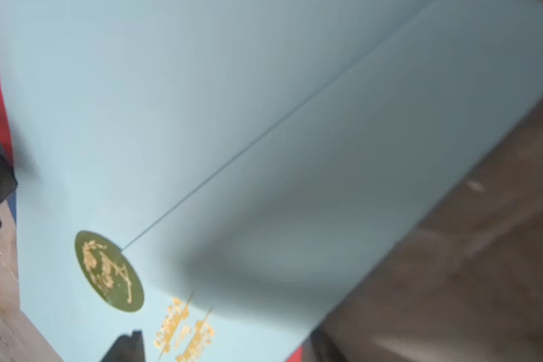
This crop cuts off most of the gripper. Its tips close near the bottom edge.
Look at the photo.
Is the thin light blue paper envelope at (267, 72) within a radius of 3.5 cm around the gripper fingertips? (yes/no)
No.

